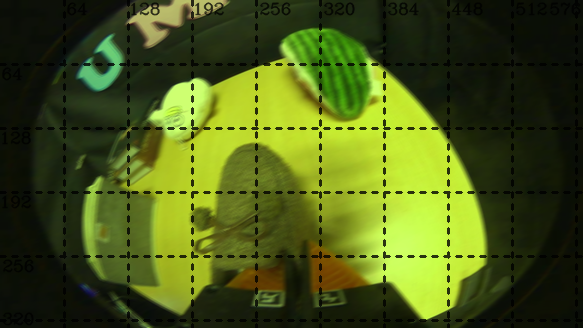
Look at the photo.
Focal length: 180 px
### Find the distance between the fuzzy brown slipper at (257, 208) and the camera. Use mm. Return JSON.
{"result_mm": 121}

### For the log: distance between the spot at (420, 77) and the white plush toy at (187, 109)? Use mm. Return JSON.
{"result_mm": 894}

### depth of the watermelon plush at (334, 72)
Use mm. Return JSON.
{"result_mm": 254}

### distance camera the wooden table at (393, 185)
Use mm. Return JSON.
{"result_mm": 227}

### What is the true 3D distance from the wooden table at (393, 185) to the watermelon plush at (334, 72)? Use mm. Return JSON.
{"result_mm": 222}

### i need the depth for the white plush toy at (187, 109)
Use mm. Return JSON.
{"result_mm": 382}

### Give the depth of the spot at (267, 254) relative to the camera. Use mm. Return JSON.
{"result_mm": 101}

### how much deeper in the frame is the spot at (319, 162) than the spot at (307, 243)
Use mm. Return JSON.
{"result_mm": 160}

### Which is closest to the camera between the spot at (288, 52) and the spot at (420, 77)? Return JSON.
{"result": "spot at (288, 52)"}

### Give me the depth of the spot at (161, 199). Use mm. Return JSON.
{"result_mm": 377}

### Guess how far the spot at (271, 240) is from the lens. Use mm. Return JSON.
{"result_mm": 108}

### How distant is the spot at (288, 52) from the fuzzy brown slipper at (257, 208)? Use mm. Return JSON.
{"result_mm": 344}

